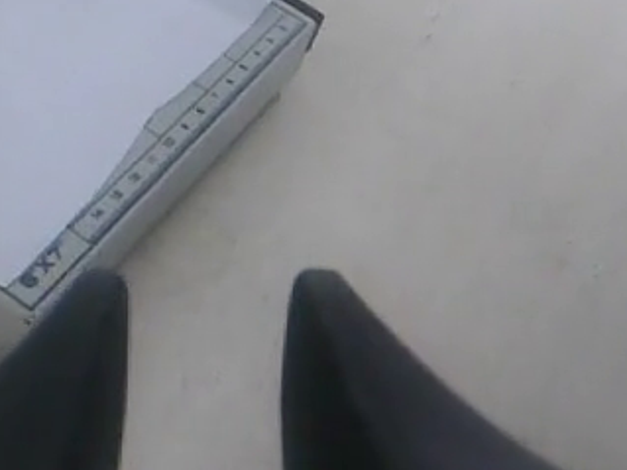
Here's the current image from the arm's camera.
Q1. I want to know how far the spot at pixel (44, 307) is from the camera.
A1. Around 28.2 cm.

Q2. Next: the spot at pixel (429, 168) or the spot at pixel (547, 10), which is closer to the camera?
A2. The spot at pixel (429, 168).

Q3. How far off is the spot at pixel (557, 69) from the spot at pixel (44, 307)?
A3. Around 28.7 cm.

Q4. Can you tell how far the spot at pixel (557, 69) is from the camera?
A4. Around 46.4 cm.

Q5. How far off is the spot at pixel (205, 449) from the spot at pixel (429, 168)?
A5. Around 15.8 cm.

Q6. What is the distance between the camera and the spot at pixel (48, 236)?
A6. Around 29.3 cm.

Q7. Find the depth of the spot at pixel (205, 449).
A7. Around 31.3 cm.

Q8. If you measured straight from the spot at pixel (48, 236) to the spot at pixel (547, 10) with a ruler, what would you get?
A8. Around 30.2 cm.

